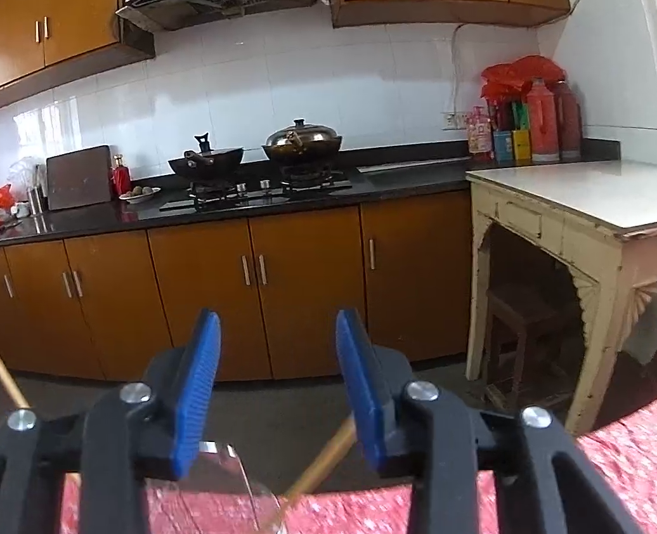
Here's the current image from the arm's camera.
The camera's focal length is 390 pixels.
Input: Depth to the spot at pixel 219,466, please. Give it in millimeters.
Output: Its depth is about 236 mm.
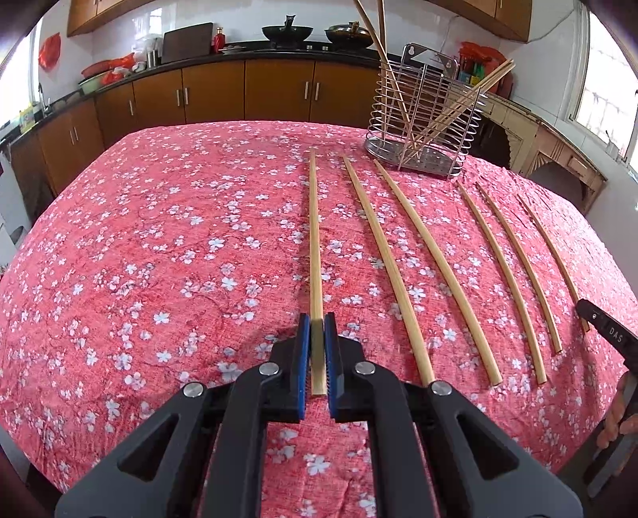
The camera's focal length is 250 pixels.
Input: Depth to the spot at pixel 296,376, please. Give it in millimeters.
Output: Its depth is about 72 mm.
